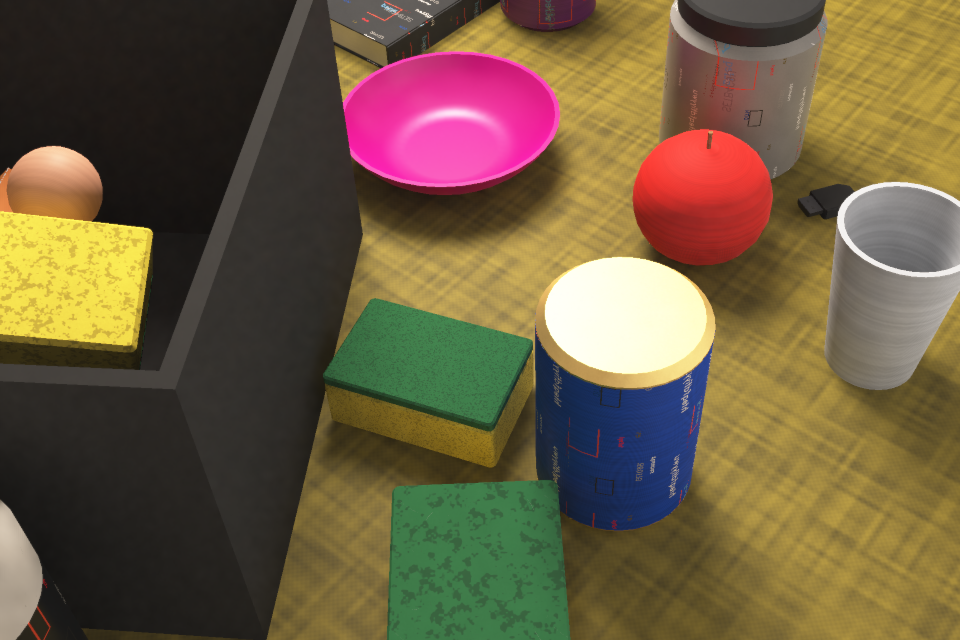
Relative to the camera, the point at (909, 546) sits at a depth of 51.6 cm.
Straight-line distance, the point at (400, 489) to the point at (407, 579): 4.6 cm.
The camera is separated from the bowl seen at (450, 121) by 73.8 cm.
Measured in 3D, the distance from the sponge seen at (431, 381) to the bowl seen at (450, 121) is 24.7 cm.
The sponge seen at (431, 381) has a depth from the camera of 54.7 cm.
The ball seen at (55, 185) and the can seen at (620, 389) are 25.4 cm apart.
